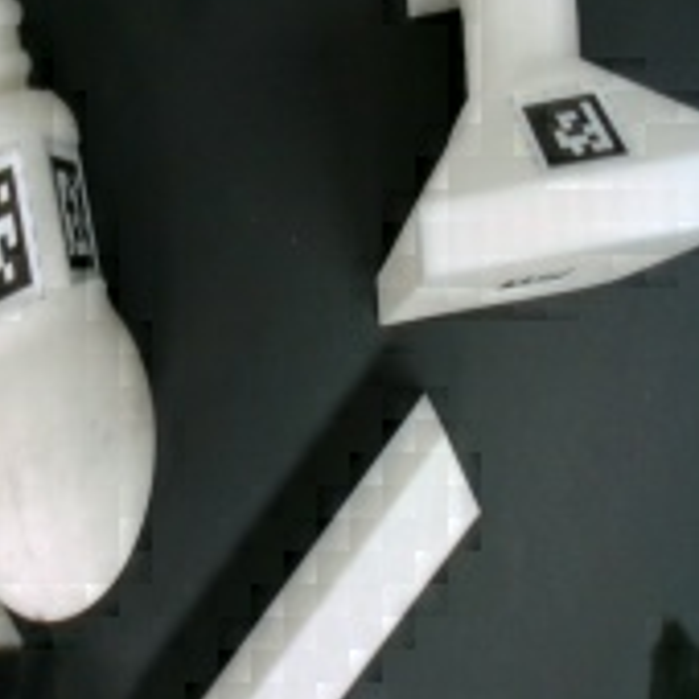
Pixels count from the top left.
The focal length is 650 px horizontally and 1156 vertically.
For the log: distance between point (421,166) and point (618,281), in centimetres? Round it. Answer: Best guess: 8 centimetres.
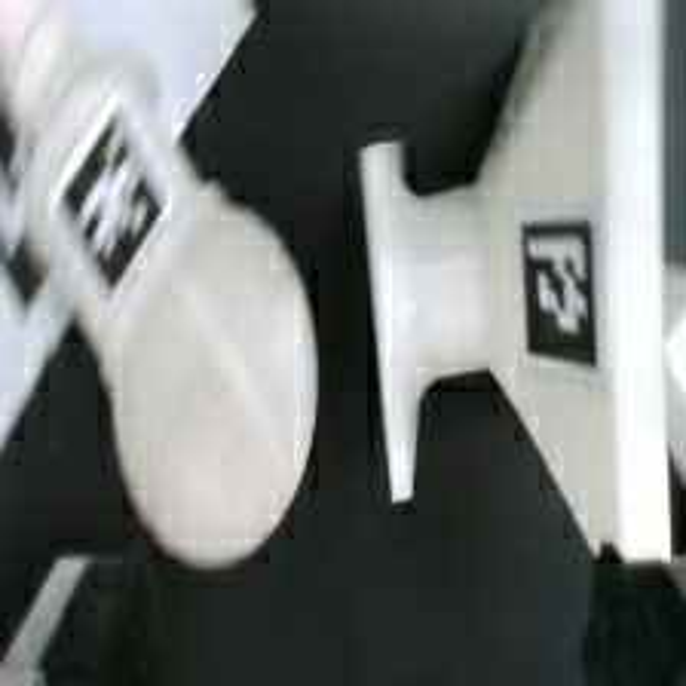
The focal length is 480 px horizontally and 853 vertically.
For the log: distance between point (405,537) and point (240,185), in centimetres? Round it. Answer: Best guess: 10 centimetres.
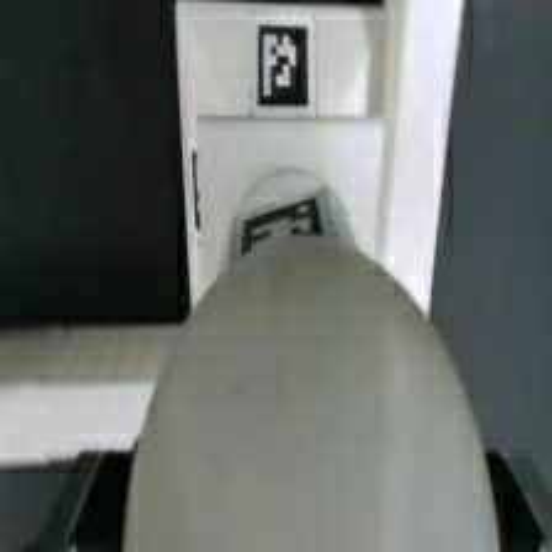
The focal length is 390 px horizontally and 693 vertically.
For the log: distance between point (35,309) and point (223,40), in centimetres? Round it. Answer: Best guess: 12 centimetres.
